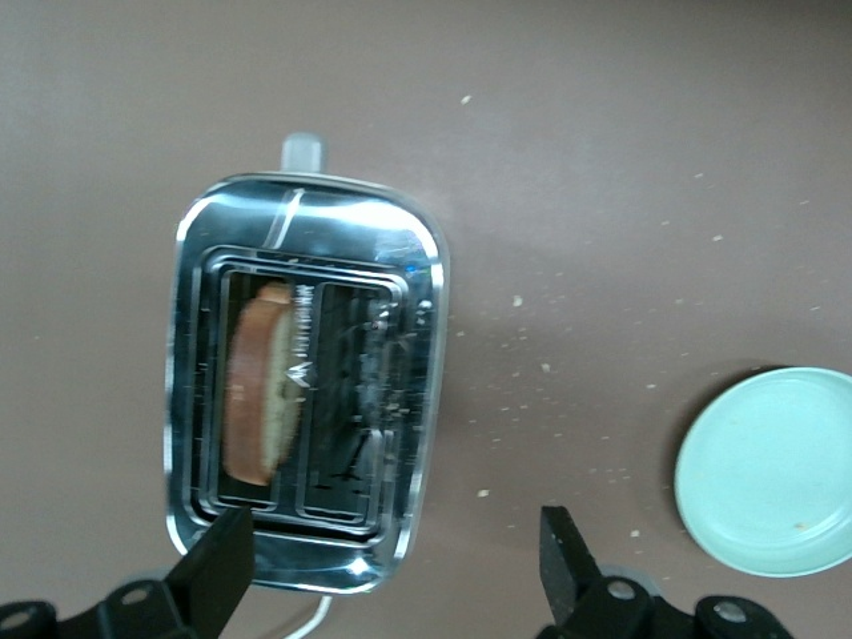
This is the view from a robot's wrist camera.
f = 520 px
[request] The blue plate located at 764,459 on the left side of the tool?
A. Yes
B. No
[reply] B.
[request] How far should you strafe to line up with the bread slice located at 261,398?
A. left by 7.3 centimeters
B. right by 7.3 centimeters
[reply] A.
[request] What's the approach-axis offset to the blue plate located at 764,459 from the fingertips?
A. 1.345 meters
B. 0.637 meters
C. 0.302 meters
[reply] C.
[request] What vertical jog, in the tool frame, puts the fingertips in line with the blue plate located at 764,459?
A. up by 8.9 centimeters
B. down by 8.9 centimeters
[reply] B.
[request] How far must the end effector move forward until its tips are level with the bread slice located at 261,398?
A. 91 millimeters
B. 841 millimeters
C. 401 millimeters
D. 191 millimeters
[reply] A.
